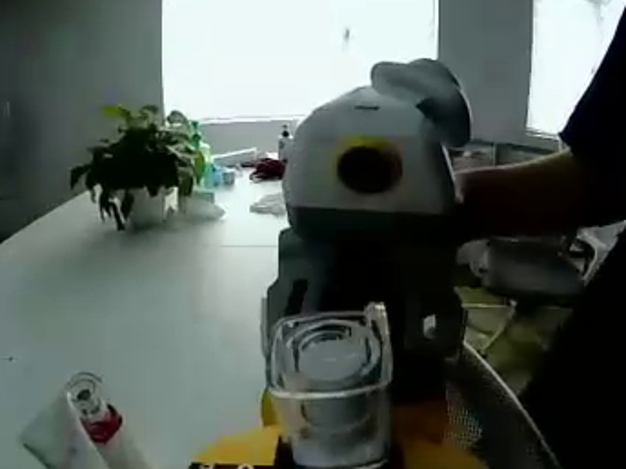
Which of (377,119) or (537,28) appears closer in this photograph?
(377,119)

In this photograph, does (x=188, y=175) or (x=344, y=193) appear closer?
(x=344, y=193)

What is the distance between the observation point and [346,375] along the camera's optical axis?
3.42 inches

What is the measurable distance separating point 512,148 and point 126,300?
1.736 m

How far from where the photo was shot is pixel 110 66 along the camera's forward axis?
225.8cm

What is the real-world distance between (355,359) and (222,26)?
258.3cm

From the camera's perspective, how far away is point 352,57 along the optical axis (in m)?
2.204

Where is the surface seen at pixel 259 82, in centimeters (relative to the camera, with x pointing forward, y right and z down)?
(232.0, -35.5, -97.6)

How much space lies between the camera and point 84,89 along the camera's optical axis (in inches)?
91.17

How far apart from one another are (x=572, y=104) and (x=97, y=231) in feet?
9.277

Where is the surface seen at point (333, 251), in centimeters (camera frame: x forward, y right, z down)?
(18.3, 1.0, 0.8)

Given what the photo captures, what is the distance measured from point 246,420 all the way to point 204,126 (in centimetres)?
227.5

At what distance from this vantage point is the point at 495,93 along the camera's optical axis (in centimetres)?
214.2

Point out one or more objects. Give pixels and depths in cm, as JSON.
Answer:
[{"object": "potted plant", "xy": [139, 162], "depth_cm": 94.1}, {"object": "table", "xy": [119, 306], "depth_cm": 66.9}]

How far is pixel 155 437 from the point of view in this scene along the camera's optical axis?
1.302 ft

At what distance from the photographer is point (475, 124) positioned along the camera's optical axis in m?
2.235

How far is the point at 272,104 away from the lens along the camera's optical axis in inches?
93.23

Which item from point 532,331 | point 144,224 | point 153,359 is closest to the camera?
point 153,359
